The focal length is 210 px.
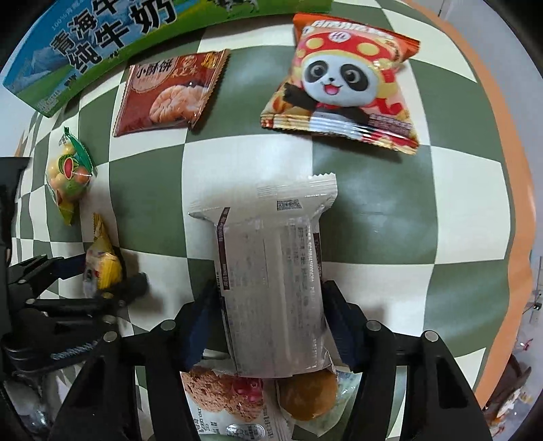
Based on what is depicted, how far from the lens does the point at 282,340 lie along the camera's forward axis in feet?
0.287

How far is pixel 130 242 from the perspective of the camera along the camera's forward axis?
126 mm

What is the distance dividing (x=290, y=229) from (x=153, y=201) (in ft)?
0.291

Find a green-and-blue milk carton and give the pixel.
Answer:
(85, 44)

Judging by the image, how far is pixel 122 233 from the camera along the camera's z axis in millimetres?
127

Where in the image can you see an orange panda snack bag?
[343, 88]

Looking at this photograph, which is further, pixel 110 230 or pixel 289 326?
pixel 110 230

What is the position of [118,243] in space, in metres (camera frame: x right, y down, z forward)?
(-0.116, 0.011, 0.128)

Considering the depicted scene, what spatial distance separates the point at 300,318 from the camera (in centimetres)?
8.8

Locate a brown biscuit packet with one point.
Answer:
(170, 95)

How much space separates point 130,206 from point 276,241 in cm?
10.6

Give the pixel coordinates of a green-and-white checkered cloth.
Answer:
(390, 210)

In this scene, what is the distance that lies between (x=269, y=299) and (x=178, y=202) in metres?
0.077

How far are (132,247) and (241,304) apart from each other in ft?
0.306

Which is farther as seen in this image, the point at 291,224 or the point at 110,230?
the point at 110,230

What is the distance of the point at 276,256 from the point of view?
8.9 cm

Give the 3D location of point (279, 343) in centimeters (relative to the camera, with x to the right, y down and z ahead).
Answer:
(0.4, 5.3, 8.8)

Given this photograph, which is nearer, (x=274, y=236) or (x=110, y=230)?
(x=274, y=236)

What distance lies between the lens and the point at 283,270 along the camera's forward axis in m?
0.089

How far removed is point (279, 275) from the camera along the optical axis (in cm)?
8.9
